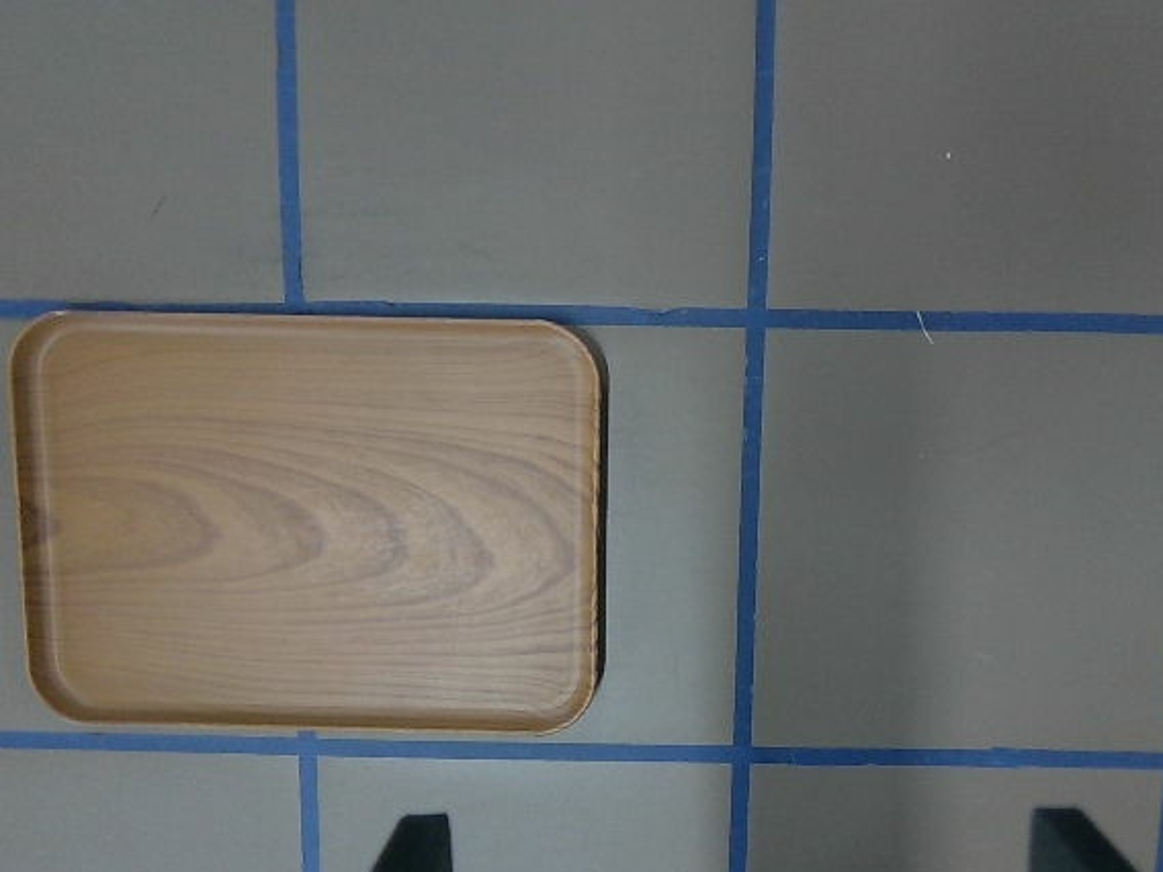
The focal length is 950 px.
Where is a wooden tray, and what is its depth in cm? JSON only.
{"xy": [293, 520], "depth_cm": 51.4}
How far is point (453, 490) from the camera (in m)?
0.512
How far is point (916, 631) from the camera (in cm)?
52.1
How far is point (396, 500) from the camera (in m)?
0.513
